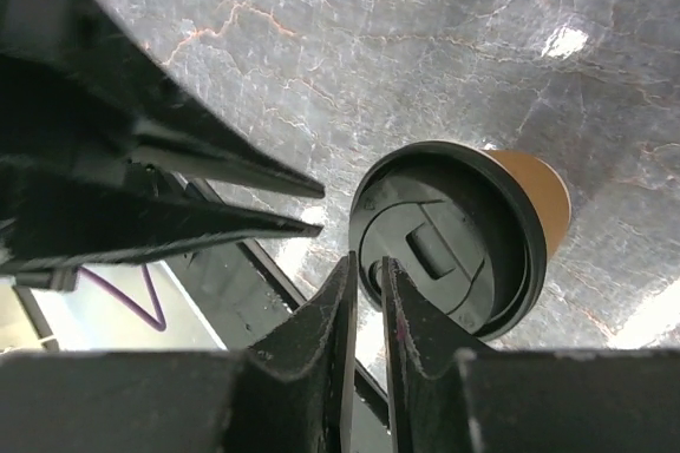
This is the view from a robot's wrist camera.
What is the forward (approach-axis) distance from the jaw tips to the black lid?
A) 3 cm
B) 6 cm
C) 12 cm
A
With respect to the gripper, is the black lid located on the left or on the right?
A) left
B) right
B
